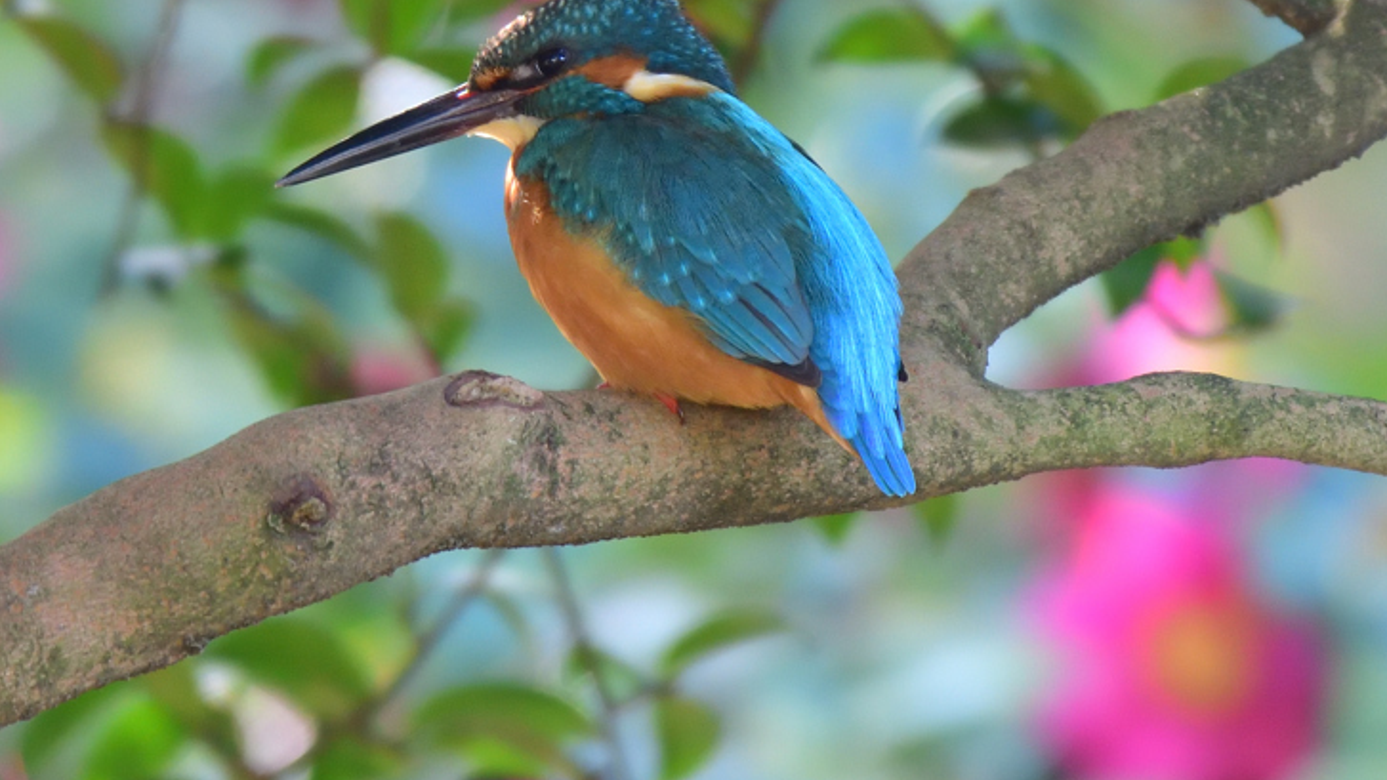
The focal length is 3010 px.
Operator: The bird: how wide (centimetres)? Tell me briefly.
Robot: In reality, the bird is 5.0 centimeters wide.
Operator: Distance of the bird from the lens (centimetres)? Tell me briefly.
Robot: The bird sits 50.6 centimeters from the camera.
